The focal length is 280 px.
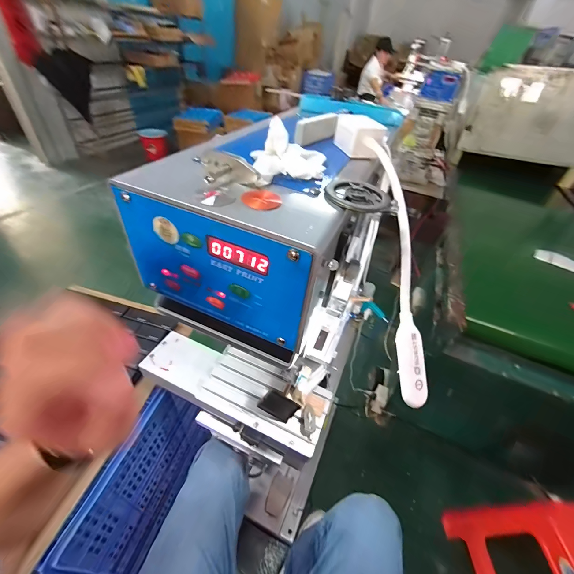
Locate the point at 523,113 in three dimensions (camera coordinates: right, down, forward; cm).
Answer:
(142.7, -104.5, 167.4)

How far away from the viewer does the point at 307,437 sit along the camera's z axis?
1.614 feet

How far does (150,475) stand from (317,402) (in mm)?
541

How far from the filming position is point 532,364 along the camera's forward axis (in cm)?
98.0

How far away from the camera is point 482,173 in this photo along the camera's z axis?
1.968m

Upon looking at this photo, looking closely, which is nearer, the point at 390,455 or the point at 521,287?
the point at 521,287

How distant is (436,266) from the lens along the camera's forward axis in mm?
1198

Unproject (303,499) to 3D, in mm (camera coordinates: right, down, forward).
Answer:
(60, 766, 1001)

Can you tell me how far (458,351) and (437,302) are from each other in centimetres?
18.2

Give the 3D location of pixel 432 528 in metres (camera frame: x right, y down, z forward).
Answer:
(0.541, 0.901, 1.036)

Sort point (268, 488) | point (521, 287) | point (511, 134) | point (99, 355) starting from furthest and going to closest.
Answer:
1. point (511, 134)
2. point (521, 287)
3. point (268, 488)
4. point (99, 355)

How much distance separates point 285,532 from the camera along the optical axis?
943mm

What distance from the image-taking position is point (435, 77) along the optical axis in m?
1.390

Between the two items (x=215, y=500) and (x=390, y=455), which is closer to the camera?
(x=215, y=500)

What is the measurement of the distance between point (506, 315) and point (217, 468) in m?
1.179

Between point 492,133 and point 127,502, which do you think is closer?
point 127,502

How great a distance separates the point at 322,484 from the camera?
1.213m

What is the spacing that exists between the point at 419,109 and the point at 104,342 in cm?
198.7

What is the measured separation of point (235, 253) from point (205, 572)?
24.14 inches

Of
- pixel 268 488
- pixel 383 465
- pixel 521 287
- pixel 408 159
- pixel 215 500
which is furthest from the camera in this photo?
pixel 408 159

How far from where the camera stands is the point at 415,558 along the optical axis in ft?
3.378

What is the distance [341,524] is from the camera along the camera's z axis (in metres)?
0.543

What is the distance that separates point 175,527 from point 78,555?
0.177 meters
